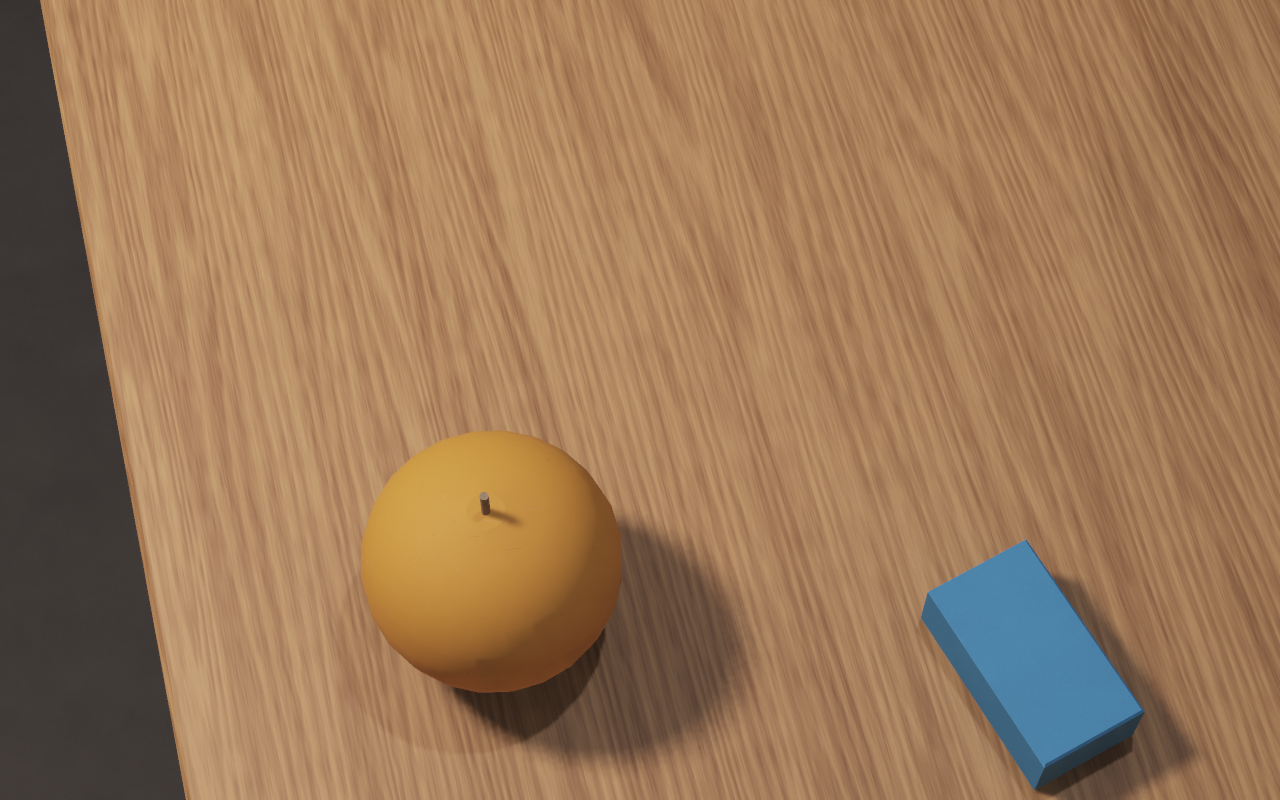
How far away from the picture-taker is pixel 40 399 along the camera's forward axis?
5.024 feet

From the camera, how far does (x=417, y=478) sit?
2.332ft

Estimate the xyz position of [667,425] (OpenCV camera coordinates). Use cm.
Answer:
(0.9, 0.8, 78.8)

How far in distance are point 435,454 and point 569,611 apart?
59mm

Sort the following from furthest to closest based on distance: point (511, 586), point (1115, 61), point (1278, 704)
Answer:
1. point (1115, 61)
2. point (1278, 704)
3. point (511, 586)

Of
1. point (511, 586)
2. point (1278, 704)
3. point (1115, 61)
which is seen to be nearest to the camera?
point (511, 586)

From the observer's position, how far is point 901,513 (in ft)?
2.543

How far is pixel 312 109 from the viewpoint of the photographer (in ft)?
2.757

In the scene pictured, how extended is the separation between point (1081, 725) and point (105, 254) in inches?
13.41

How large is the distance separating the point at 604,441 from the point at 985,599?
0.129 metres

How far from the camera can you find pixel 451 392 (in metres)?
0.793

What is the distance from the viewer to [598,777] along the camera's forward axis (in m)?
0.737

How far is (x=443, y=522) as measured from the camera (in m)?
0.699

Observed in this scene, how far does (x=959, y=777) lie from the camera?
2.419 ft

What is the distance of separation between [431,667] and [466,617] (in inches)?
0.98

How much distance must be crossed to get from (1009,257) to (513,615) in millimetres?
220

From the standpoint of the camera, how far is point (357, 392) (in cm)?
79.3

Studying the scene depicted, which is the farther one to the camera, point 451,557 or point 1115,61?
point 1115,61

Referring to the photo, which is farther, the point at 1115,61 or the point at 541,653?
the point at 1115,61

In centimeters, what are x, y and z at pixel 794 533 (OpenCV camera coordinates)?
(4.7, 4.1, 77.2)

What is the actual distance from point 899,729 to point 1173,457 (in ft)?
0.410

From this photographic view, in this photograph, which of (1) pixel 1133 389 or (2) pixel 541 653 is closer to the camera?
(2) pixel 541 653

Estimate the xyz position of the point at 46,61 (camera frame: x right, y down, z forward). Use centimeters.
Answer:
(-38.3, -21.8, 164.1)
